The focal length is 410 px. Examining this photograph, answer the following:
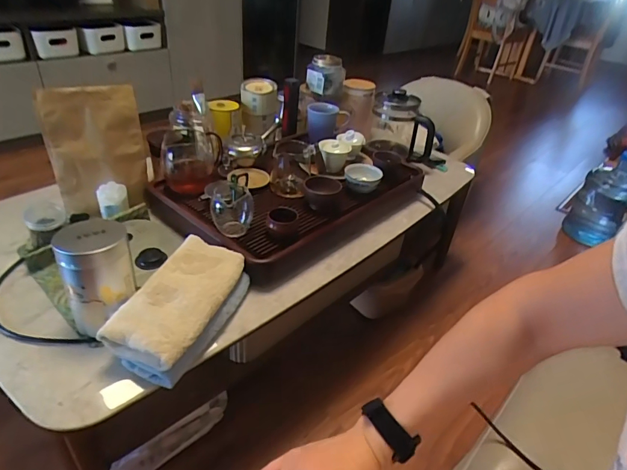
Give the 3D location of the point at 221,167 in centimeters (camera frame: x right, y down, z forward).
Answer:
(-22.2, -16.2, 100.2)

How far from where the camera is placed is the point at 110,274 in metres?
0.605

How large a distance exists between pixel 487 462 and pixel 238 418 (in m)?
0.590

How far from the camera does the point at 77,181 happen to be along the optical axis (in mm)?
863

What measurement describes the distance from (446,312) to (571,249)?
2.556 feet

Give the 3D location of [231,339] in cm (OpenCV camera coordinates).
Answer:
(-13.5, 17.3, 68.4)

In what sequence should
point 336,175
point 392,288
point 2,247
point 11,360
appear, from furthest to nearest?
point 392,288
point 336,175
point 2,247
point 11,360

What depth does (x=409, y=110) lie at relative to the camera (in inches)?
45.88

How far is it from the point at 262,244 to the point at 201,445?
0.473m

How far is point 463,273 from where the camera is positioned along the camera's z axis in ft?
4.975

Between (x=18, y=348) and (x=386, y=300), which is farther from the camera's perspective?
(x=386, y=300)

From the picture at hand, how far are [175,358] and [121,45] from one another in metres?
2.060

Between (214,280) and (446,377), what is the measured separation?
401 millimetres

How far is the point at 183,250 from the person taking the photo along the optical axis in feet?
2.327

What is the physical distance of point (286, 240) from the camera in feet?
2.723

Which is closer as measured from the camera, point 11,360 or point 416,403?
point 416,403

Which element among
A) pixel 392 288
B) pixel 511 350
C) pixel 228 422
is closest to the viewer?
pixel 511 350

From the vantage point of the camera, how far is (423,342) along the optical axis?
1.185 metres

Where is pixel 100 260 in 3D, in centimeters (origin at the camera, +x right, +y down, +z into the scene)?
(-30.0, 3.6, 58.3)

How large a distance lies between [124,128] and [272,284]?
17.63 inches

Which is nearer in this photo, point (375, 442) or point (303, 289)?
point (375, 442)

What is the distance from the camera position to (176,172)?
0.906m

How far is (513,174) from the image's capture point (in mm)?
2536
